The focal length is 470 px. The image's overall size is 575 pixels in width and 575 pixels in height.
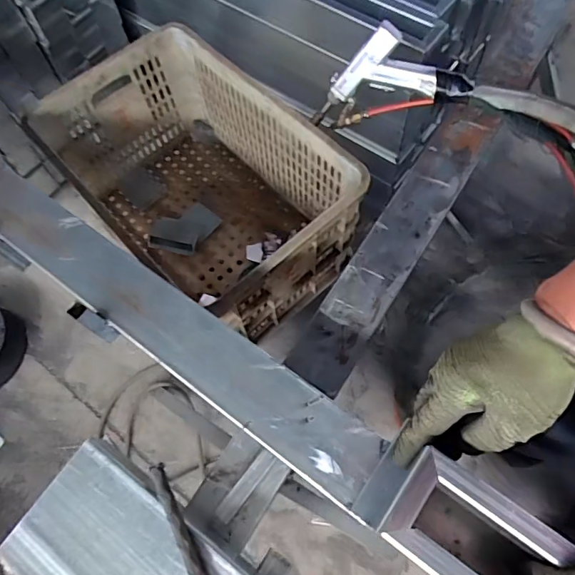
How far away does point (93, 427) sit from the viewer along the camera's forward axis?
47.06 inches

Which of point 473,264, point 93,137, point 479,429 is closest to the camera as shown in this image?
point 479,429

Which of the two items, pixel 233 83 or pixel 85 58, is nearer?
pixel 233 83

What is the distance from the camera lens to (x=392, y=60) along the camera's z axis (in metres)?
0.76

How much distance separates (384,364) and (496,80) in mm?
703

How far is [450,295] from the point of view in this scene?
50.80 inches

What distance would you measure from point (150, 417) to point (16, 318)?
0.47 metres

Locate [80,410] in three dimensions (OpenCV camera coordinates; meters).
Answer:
(-0.535, 0.317, 1.219)

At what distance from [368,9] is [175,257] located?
0.59 metres

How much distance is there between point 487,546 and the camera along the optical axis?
1.432ft

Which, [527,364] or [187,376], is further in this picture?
[187,376]

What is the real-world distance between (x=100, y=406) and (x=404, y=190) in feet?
3.12

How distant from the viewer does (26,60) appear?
44.67 inches

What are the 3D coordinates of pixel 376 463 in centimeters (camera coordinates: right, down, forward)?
(8.7, 17.2, 46.3)

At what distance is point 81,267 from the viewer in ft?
1.88

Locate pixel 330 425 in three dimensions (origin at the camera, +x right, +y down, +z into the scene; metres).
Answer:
(0.044, 0.141, 0.483)

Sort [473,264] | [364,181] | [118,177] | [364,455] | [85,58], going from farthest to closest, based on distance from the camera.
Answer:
[473,264]
[85,58]
[118,177]
[364,181]
[364,455]

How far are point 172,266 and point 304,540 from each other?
699 mm

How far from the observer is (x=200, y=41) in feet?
2.85

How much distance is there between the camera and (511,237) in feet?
4.55

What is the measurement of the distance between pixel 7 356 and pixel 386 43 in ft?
3.77

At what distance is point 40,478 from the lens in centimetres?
114.2

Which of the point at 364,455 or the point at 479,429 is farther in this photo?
the point at 364,455
